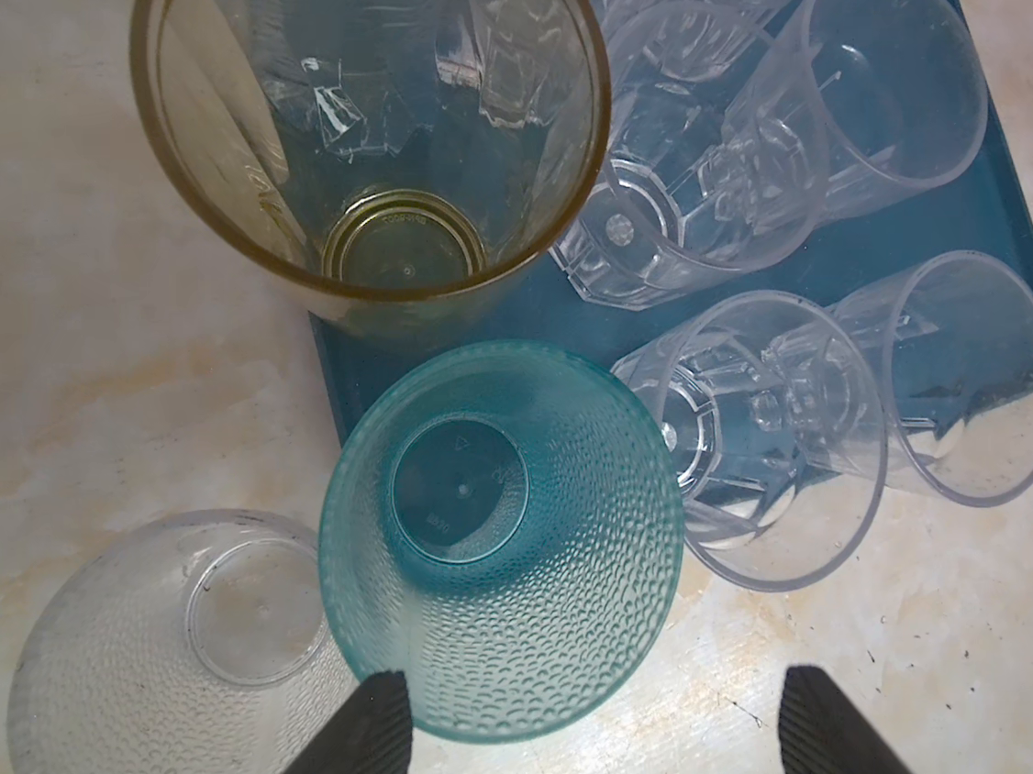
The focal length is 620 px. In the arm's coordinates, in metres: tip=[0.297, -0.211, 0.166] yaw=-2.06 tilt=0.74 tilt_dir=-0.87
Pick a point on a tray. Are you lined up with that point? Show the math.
Tray: pixel (974, 215)
Going straight down, the gripper lands at: (469, 592)
Gap right in the picture: about 0.284 m
Gap up in the picture: about 0.179 m
Picture right, in the arm's axes = (cos(yaw), sin(yaw)) = (cos(-2.06), sin(-2.06)) = (-0.470, -0.883)
Picture up, in the arm's axes = (-sin(yaw), cos(yaw)) = (0.883, -0.470)
Move = gap right * picture right + gap up * picture up = 0.284 * (-0.470, -0.883) + 0.179 * (0.883, -0.470) = (0.025, -0.335) m
Target = tip + move = (0.297, -0.211) + (0.025, -0.335) = (0.322, -0.546) m
Length of the move = sqrt(0.025^2 + (-0.335)^2) = 0.336 m
Lined up (within 0.02 m)? 0.336 >= 0.02, so no
